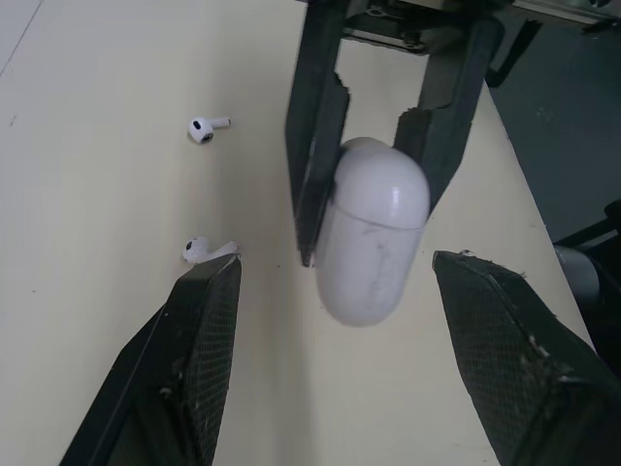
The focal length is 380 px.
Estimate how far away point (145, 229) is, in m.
0.224
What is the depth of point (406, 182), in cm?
7.8
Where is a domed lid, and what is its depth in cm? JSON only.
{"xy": [382, 188], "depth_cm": 7.7}
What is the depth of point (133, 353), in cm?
6.4
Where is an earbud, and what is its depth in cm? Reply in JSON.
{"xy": [195, 252], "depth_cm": 21.2}
